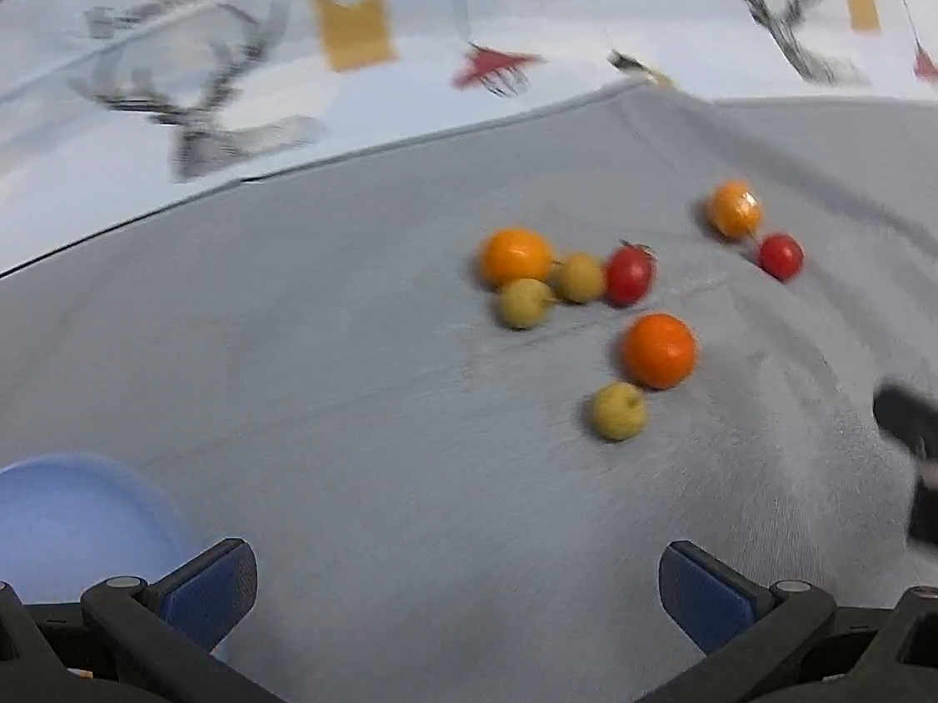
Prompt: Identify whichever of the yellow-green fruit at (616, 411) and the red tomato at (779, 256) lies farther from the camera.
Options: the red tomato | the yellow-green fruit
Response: the red tomato

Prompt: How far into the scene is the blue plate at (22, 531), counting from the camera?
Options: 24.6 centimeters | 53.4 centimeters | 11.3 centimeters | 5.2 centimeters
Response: 24.6 centimeters

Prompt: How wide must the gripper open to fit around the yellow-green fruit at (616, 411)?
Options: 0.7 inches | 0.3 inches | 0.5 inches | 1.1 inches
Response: 1.1 inches

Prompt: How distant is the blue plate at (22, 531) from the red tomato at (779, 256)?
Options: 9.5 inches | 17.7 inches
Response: 17.7 inches

